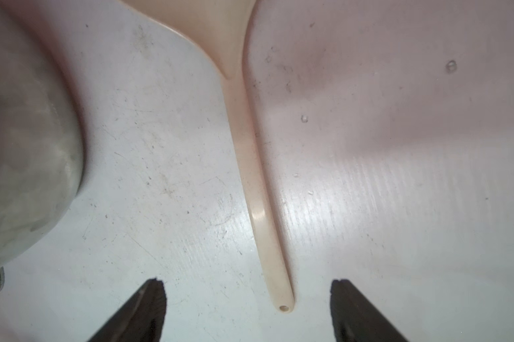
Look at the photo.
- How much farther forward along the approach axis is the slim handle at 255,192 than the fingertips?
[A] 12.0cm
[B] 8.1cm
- B
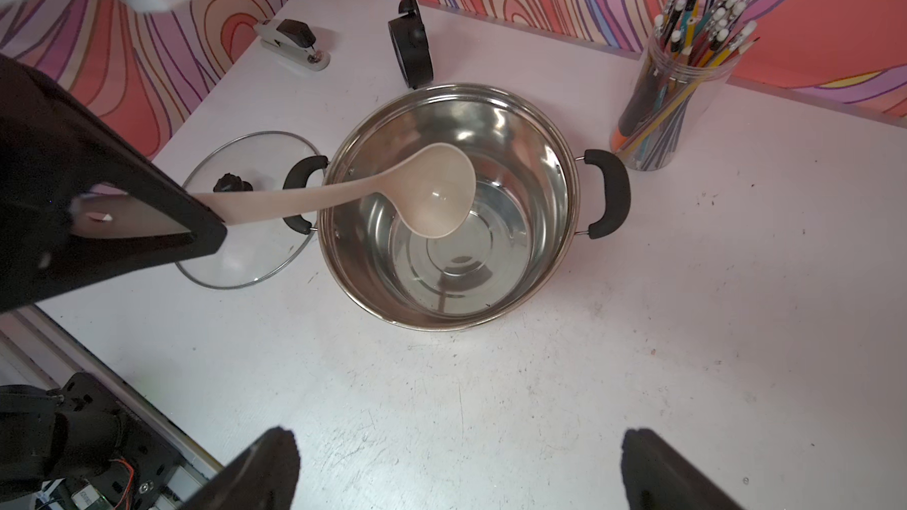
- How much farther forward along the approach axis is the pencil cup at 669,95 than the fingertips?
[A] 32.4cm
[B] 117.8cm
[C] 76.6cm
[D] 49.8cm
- A
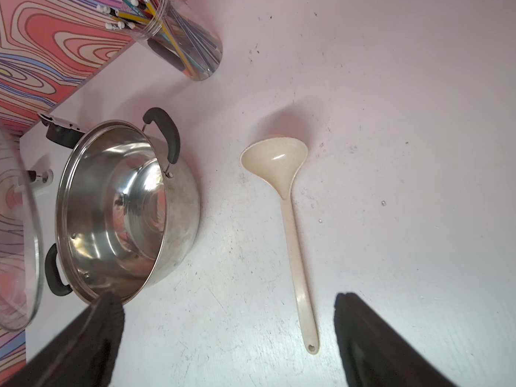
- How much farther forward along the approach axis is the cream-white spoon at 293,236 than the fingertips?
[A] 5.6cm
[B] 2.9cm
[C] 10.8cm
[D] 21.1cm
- D
